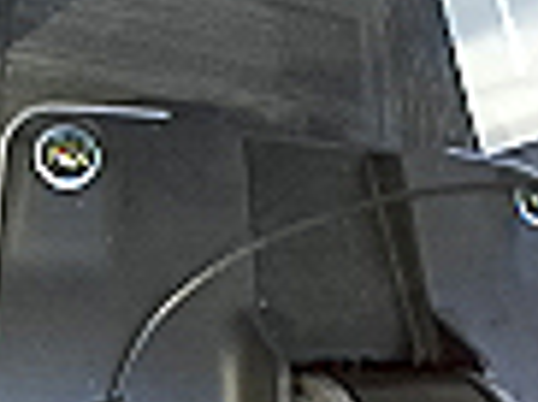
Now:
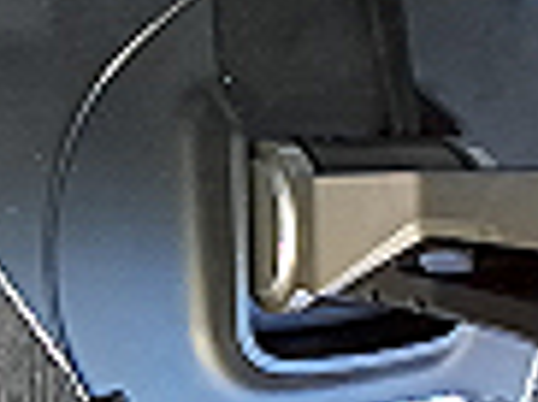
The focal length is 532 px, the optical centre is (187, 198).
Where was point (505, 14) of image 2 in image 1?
[504, 246]
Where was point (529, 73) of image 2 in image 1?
[531, 301]
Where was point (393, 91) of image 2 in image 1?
[411, 316]
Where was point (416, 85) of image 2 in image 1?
[434, 313]
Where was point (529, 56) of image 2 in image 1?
[529, 284]
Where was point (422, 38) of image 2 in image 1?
[435, 269]
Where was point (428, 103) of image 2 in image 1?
[447, 333]
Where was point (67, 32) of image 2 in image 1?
[127, 265]
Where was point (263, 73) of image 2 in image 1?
[295, 298]
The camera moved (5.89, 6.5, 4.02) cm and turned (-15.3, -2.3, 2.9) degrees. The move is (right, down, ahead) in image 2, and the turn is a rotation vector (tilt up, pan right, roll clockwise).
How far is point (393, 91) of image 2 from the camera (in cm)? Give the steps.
In image 1: (411, 316)
Lens distortion: small
With the camera's turn undone = (411, 316) rotated by (15.3, 2.3, -2.9) degrees = (434, 161)
Parallax in y = 161 - 91 = 70 px
Pixels from centre = 161 - 198 = -37 px
Depth = (focal length * move down - pixels from centre * move ahead) / parallax = (532 * 6.5 - (-37) * 4.02) / 70 = (3458 - (-148.74)) / 70 = 3606.74 / 70 = 51.5 cm
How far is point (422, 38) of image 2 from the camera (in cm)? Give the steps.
In image 1: (435, 269)
Lens distortion: small
With the camera's turn undone = (435, 269) rotated by (15.3, 2.3, -2.9) degrees = (462, 113)
Parallax in y = 113 - 38 = 75 px
Pixels from centre = 113 - 198 = -85 px
Depth = (focal length * move down - pixels from centre * move ahead) / parallax = (532 * 6.5 - (-85) * 4.02) / 75 = (3458 - (-341.7)) / 75 = 3799.7 / 75 = 50.7 cm
